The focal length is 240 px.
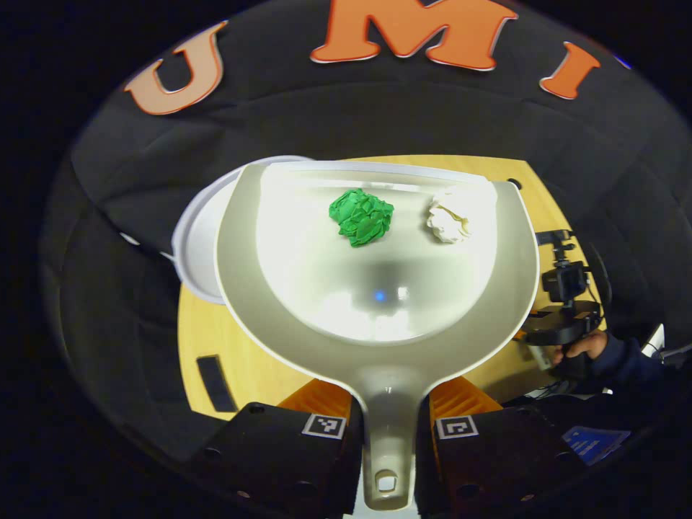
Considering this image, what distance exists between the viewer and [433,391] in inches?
3.28

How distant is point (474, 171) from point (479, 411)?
18.63 inches

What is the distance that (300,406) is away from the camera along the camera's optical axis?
7.9 centimetres

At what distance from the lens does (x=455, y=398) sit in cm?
7.5

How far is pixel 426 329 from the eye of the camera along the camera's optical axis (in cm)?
12.2

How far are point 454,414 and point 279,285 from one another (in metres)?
0.120

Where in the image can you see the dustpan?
(376, 288)

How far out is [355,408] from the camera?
3.07 inches

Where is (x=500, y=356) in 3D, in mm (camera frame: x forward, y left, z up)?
(241, -209, -156)

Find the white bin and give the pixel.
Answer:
[196, 245]

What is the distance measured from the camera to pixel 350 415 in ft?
0.238

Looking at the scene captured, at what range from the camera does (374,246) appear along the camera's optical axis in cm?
13.8

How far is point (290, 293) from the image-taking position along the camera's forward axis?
5.32 inches

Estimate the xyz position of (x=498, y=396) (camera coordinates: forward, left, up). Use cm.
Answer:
(21.5, -20.2, -22.3)
